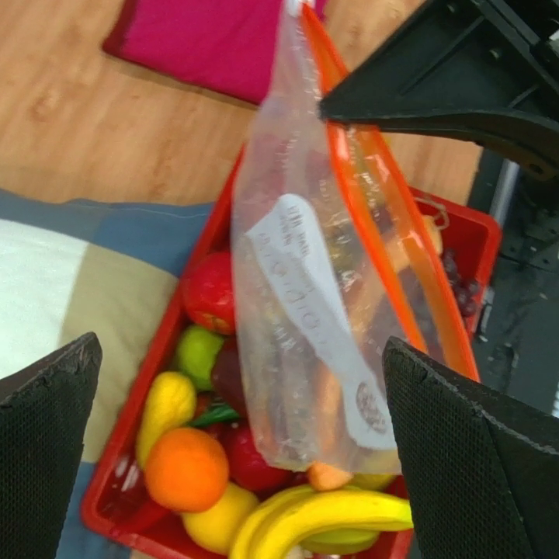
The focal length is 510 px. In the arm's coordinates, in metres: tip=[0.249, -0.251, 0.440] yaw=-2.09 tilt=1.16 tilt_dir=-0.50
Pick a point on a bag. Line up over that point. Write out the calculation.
Bag: at (338, 269)
Where the gripper would land: (254, 409)
Error right in the image: about 0.044 m
Error up in the image: about 0.053 m
Image right, in the arm's axes = (cos(yaw), sin(yaw)) = (cos(-2.09), sin(-2.09)) = (-0.496, -0.868)
Image up, in the arm's axes = (-sin(yaw), cos(yaw)) = (0.868, -0.496)
Move = error right * image right + error up * image up = 0.044 * (-0.496, -0.868) + 0.053 * (0.868, -0.496) = (0.024, -0.064) m
New position = tip + move = (0.249, -0.251) + (0.024, -0.064) = (0.273, -0.315) m
Length of the move = sqrt(0.024^2 + (-0.064)^2) = 0.068 m
Lined up before the move (within 0.02 m)? 0.068 >= 0.02, so no
